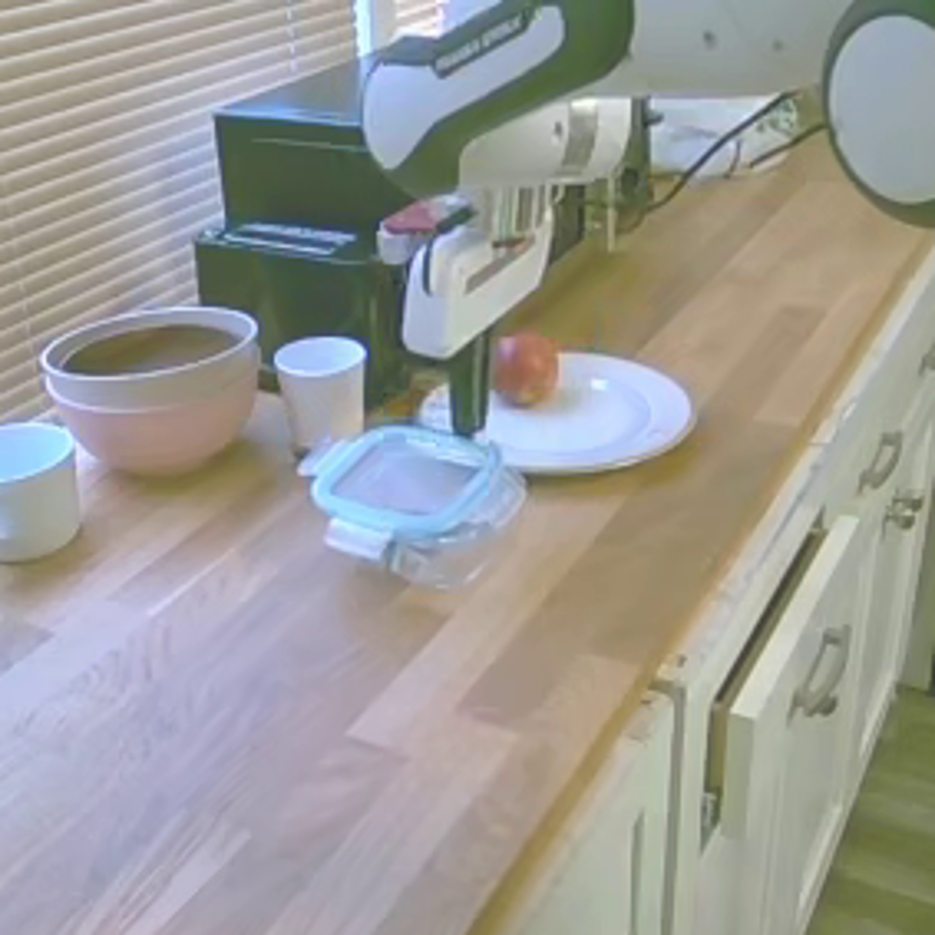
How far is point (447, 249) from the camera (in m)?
0.910
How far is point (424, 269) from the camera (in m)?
0.897
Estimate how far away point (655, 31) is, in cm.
63.9
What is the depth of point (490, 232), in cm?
93.6
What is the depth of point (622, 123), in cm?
82.8
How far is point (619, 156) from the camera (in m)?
0.844
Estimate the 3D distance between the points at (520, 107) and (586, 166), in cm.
14.1
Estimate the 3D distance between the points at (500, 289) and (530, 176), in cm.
16.5
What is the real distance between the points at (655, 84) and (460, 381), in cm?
38.9
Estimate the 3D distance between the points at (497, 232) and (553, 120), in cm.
13.8
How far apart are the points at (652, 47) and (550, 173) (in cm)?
19.4
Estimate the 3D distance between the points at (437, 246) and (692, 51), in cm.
29.4
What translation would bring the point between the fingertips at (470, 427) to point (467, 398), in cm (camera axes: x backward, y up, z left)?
2.5, 2.3, 0.4
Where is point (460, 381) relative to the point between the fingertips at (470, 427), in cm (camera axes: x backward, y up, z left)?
3.0, 3.6, 1.0
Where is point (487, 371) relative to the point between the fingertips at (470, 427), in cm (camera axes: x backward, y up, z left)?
2.6, 4.4, -1.1
